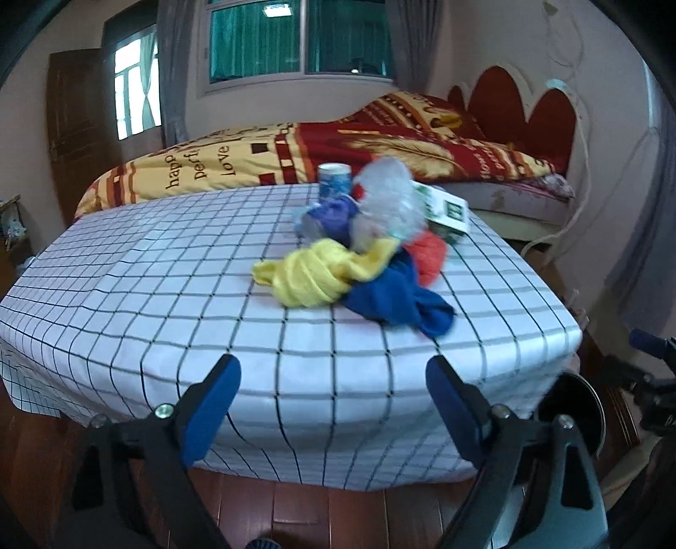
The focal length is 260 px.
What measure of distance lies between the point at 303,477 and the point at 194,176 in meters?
0.777

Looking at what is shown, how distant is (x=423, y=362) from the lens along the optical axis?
201 mm

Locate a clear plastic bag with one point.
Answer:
[389,199]

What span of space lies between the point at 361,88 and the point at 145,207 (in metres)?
1.874

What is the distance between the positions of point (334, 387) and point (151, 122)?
3.588 m

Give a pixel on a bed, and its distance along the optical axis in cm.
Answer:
(380, 144), 63.3 cm

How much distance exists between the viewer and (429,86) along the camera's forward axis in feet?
4.943

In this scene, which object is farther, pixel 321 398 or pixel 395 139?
pixel 395 139

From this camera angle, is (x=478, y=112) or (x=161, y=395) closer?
(x=161, y=395)

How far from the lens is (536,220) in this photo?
73.0cm

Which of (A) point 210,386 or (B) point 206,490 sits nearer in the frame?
(A) point 210,386

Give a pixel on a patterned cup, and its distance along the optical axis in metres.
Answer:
[334, 180], 0.397 metres

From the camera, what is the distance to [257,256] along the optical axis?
335 mm

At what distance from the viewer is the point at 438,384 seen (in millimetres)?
92

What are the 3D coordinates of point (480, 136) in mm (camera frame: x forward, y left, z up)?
(1142, -884, 899)

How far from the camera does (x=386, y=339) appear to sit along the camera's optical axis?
0.725 ft

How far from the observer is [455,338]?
0.216 meters

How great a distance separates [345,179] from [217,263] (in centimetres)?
24.3

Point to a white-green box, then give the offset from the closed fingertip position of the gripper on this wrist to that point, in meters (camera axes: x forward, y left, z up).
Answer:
(444, 207), offset (0.146, -0.135, 0.131)

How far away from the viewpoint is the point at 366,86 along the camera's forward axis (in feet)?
5.161

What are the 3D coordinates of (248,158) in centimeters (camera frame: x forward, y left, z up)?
(58.9, 21.6, 33.9)

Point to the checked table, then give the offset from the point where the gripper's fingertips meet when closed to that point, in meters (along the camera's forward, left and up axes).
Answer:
[169,275], offset (0.171, 0.219, 0.053)
